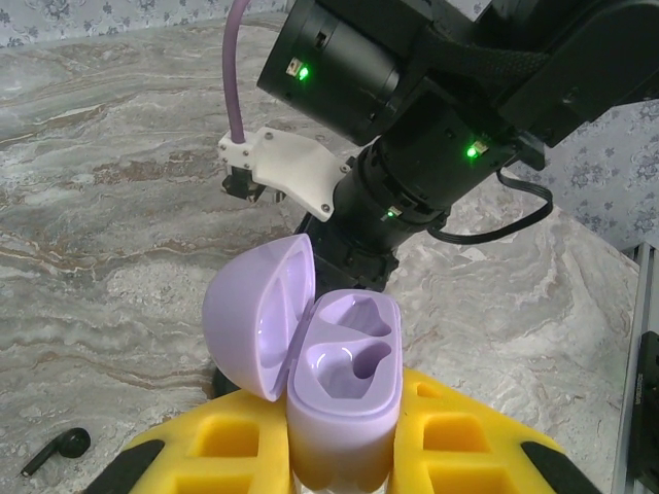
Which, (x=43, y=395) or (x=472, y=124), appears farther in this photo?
(x=43, y=395)

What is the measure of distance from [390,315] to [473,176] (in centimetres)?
13.2

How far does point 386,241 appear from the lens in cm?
24.6

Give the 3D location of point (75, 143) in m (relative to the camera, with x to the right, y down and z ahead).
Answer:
(-0.241, -0.097, 0.372)

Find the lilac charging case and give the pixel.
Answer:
(340, 396)

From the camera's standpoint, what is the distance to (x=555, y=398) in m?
0.38

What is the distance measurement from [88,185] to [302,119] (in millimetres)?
268

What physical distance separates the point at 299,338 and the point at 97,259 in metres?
0.29

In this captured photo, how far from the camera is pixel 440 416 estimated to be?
0.07m

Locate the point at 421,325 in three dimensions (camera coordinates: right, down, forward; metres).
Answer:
(0.081, 0.073, 0.376)

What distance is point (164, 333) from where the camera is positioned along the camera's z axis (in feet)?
0.96

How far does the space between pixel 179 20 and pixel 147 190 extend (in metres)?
0.37

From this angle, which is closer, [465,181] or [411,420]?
[411,420]

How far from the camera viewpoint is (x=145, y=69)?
1.565 ft

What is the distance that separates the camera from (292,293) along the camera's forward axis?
88mm

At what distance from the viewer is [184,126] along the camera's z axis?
438 millimetres

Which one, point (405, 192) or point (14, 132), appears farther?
point (14, 132)

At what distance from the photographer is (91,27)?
500mm
